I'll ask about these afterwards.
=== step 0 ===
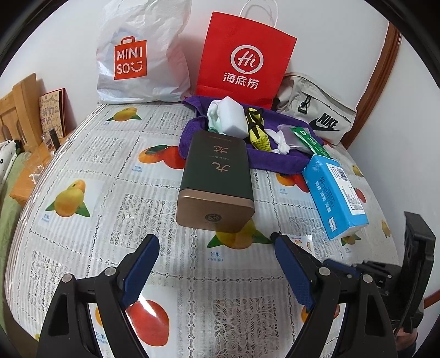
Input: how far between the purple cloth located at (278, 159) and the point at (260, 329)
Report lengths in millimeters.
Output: 263mm.
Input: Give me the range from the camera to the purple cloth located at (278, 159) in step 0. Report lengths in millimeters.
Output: 284mm.
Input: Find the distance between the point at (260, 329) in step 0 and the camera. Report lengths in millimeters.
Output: 139mm.
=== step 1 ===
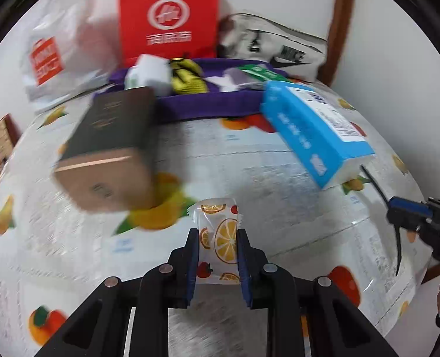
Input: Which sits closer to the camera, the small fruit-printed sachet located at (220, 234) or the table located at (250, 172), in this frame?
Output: The small fruit-printed sachet.
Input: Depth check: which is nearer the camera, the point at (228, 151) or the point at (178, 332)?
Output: The point at (178, 332).
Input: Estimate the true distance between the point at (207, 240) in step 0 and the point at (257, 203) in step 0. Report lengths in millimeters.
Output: 100mm.
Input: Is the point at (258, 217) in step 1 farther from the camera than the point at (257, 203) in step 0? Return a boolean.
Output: False
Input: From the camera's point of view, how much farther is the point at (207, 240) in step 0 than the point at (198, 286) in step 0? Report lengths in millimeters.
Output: 38mm.
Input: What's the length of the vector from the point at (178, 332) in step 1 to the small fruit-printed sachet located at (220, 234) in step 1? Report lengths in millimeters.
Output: 79mm.
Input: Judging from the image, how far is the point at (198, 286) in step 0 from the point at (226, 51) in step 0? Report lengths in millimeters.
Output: 479mm.
